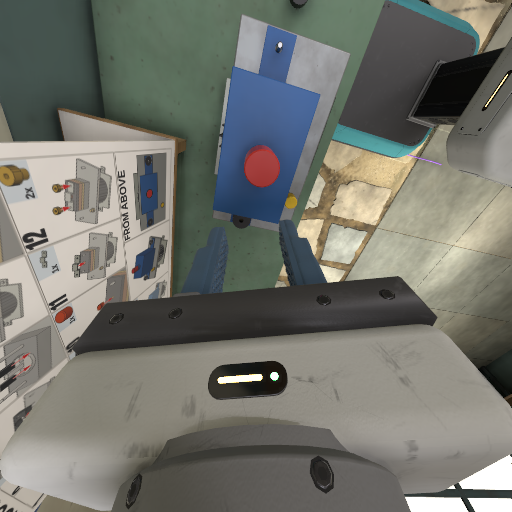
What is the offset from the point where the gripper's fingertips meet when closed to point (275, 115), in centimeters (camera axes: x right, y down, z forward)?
(1.9, -10.4, 1.9)

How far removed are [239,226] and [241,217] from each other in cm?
1.5

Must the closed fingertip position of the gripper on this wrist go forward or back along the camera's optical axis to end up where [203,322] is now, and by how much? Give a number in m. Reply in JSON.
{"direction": "back", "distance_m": 0.095}

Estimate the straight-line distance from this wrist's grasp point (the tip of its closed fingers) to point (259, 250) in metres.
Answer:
0.33

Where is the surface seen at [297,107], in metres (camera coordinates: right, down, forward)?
(0.035, -0.125, 0.179)

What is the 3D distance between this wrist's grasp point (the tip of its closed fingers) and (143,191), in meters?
0.17

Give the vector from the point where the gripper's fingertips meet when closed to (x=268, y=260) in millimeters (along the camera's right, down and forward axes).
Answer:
(32, 27, 343)

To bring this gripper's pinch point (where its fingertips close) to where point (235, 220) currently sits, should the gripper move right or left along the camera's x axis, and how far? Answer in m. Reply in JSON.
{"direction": "left", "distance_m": 0.028}

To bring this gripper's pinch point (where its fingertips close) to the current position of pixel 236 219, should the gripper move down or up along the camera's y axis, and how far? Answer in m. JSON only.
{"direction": "up", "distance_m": 0.038}

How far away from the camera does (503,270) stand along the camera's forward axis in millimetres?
1637

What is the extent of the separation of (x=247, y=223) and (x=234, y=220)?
0.02 metres

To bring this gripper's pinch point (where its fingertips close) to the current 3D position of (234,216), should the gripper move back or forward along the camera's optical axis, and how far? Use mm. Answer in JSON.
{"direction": "forward", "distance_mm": 148}

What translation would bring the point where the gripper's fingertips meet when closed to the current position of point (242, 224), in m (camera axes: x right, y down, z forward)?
(-0.018, -0.031, 0.156)

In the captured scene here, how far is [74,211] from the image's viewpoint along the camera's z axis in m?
0.18

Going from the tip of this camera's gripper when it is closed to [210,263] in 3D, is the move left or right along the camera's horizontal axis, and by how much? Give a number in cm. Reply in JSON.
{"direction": "left", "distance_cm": 2.3}

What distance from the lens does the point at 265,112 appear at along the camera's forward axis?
0.593ft

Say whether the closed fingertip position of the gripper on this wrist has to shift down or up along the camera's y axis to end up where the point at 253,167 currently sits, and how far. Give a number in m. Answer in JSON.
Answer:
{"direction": "up", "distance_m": 0.052}

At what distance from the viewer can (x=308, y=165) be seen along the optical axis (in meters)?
0.30

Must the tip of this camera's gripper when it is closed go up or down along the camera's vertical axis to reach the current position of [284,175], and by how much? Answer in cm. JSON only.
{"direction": "up", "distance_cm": 6.3}
